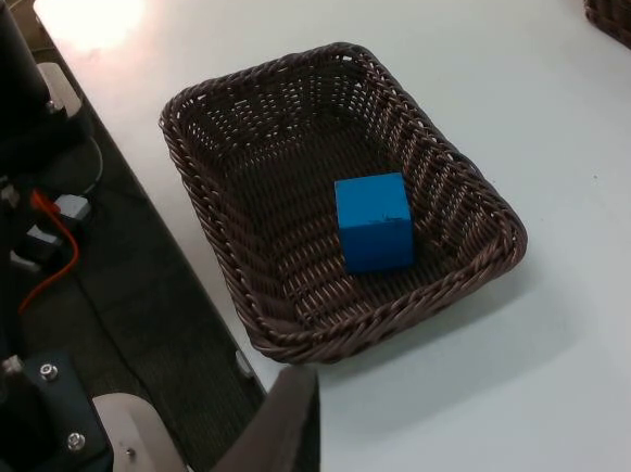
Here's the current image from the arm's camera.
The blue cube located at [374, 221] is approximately 4.9 centimetres in width.
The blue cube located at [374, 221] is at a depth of 44.9 centimetres.
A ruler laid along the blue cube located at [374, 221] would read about 6.9 centimetres.
